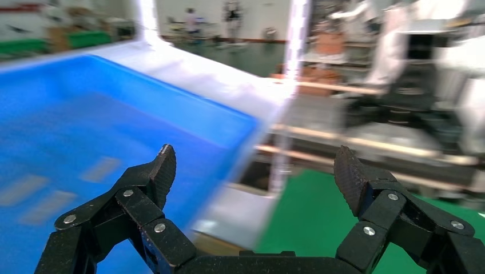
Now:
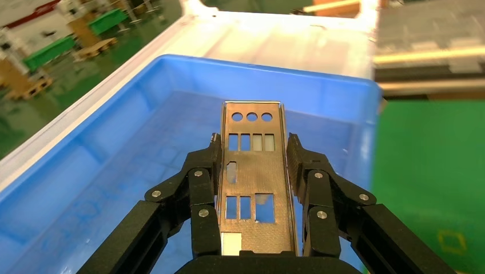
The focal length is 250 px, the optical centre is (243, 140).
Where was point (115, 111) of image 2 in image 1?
[7, 81]
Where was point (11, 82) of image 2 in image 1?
out of view
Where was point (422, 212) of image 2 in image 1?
hidden
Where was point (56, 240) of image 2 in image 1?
out of view
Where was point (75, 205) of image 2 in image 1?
out of view
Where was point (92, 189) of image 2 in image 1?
out of view
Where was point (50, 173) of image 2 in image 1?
out of view
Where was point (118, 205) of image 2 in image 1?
out of view
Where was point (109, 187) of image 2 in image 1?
out of view
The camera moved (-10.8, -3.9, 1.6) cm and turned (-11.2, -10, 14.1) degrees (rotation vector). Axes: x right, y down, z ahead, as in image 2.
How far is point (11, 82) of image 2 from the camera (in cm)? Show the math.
In image 1: out of view, so can't triangulate
Depth ≈ 290.1 cm
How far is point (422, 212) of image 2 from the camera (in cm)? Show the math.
In image 1: hidden, so can't triangulate
Depth ≈ 50.7 cm
